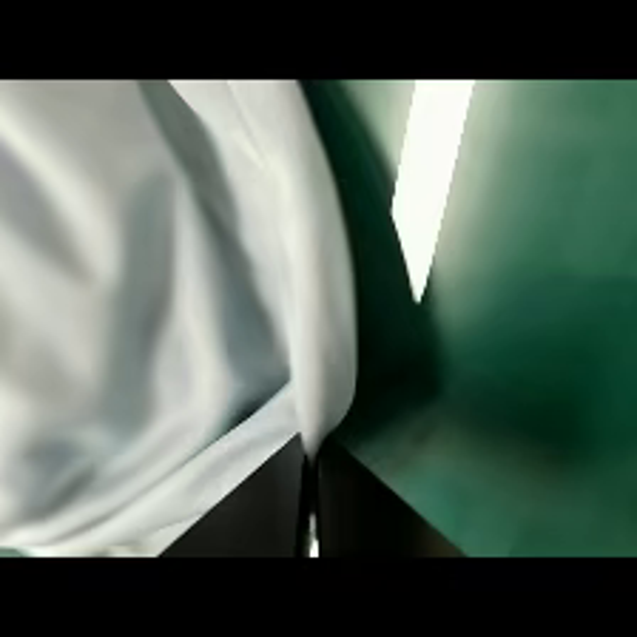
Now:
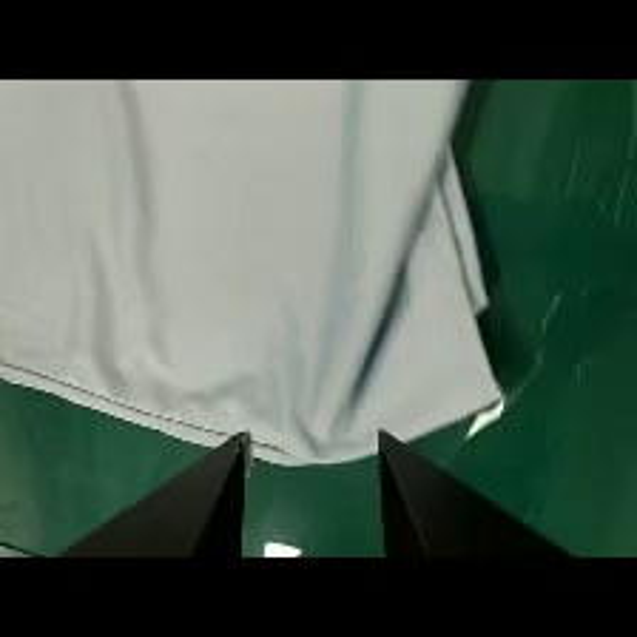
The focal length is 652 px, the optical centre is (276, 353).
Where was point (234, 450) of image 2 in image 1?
on the gripper
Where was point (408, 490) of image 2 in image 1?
on the gripper
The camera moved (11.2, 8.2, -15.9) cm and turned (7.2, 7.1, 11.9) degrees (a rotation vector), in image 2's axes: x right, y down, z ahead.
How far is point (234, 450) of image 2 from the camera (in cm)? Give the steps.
Match in image 1: it moves with the camera, so can't triangulate
Depth ≈ 15.2 cm
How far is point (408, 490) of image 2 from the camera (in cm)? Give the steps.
Match in image 1: it moves with the camera, so can't triangulate
Depth ≈ 14.5 cm
